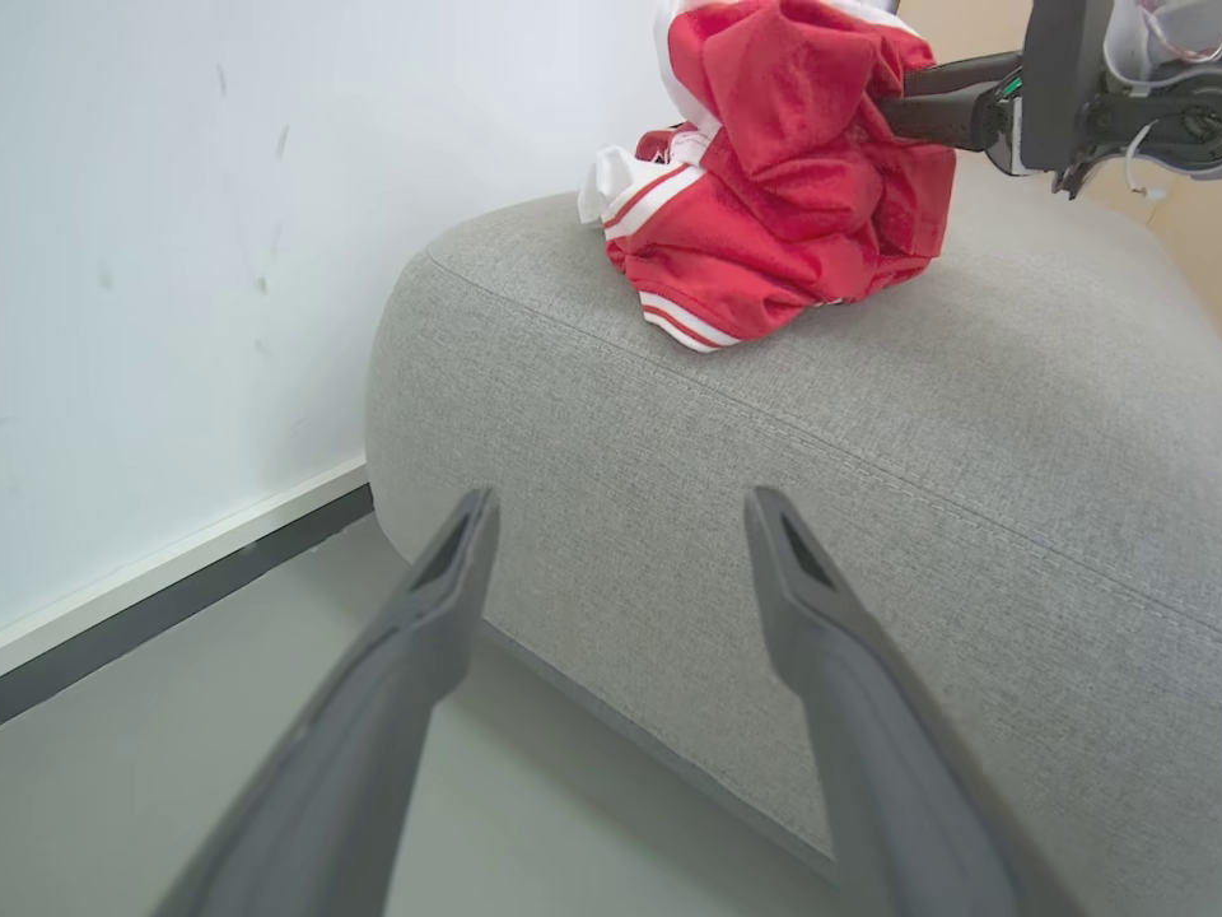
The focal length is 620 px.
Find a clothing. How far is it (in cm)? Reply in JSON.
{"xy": [780, 191], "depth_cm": 28.8}
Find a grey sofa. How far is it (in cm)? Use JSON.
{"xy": [884, 447], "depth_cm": 27.6}
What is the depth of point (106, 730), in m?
0.409
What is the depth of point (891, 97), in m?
0.300
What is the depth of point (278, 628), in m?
0.500
